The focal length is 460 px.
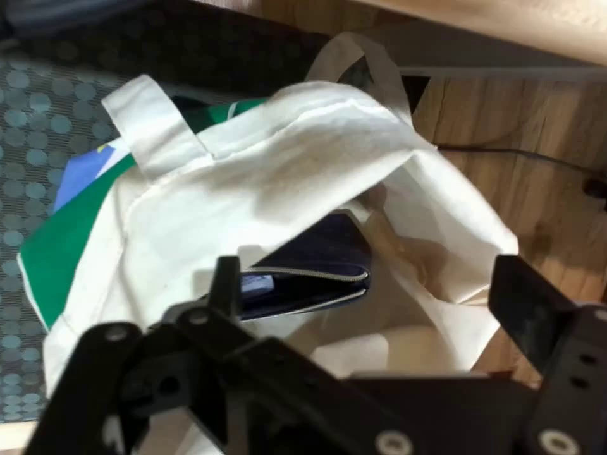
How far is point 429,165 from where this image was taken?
20.5 centimetres

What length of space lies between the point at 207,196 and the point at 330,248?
124 millimetres

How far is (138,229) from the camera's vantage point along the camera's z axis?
20.0 cm

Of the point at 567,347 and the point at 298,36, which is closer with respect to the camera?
the point at 567,347

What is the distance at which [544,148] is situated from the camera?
3.818 feet

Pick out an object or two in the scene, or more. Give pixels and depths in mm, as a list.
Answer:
- white cloth bag [266, 182]: 198 mm
- dark navy-purple zip pouch [327, 246]: 307 mm

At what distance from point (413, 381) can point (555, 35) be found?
5.13 inches

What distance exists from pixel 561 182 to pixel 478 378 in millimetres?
1289

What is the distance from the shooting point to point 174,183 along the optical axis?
20.4 centimetres

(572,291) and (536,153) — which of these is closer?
(536,153)

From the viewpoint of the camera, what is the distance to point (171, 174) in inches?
8.12

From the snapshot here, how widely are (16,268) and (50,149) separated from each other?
0.331ft

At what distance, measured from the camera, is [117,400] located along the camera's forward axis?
8.6cm

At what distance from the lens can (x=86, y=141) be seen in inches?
13.75

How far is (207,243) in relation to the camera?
190 mm

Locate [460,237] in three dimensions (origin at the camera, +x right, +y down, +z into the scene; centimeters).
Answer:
(8.8, 0.5, 26.5)

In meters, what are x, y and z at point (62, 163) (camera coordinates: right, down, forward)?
(-0.185, -0.049, 0.348)

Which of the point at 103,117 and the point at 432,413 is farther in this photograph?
the point at 103,117
